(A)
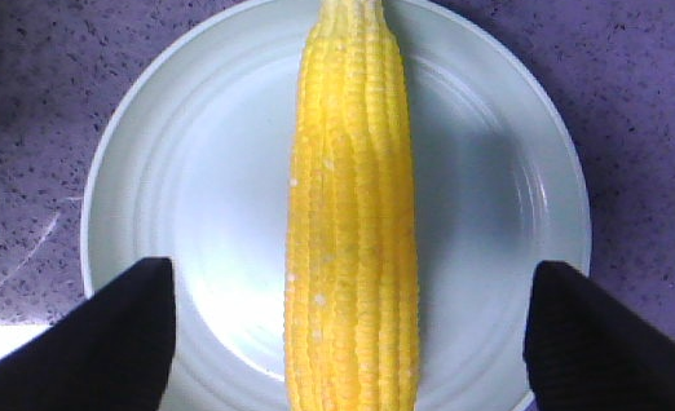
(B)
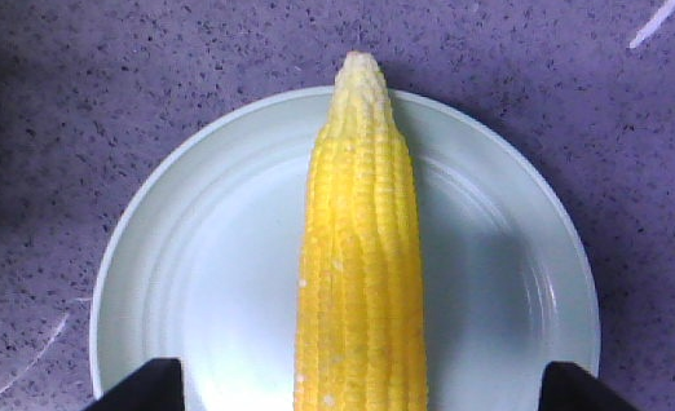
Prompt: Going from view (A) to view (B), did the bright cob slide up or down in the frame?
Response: down

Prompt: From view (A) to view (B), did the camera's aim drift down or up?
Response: up

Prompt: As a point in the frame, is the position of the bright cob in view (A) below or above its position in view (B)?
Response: above

